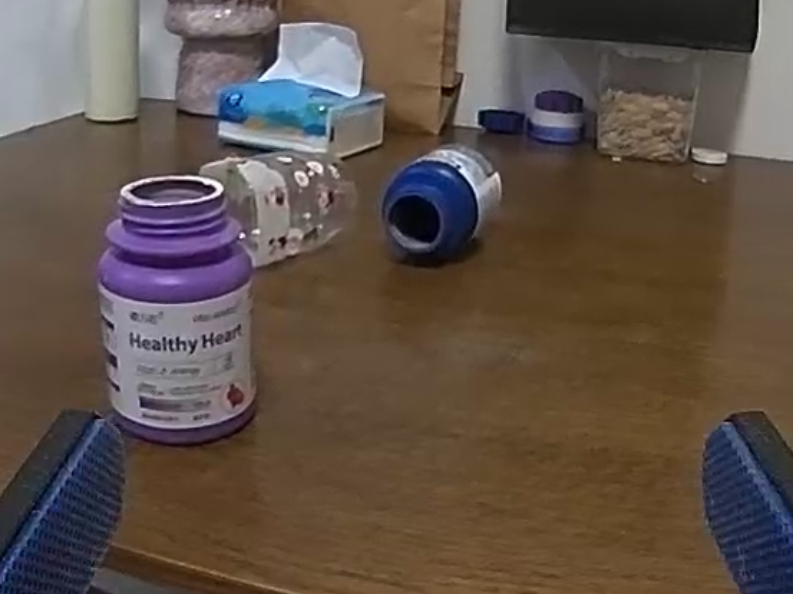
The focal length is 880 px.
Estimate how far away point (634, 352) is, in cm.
44.6
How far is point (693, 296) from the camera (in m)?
0.527
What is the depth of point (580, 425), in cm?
36.9
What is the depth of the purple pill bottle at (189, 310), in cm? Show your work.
True span ≈ 6.1 cm
Edges: (100, 313), (252, 308)
Span in pixels = √((252 - 100)² + (313 - 308)²) = 152 px
Depth = focal length × true span / span in pixels = 880 × 6.1 / 152 = 35.3 cm
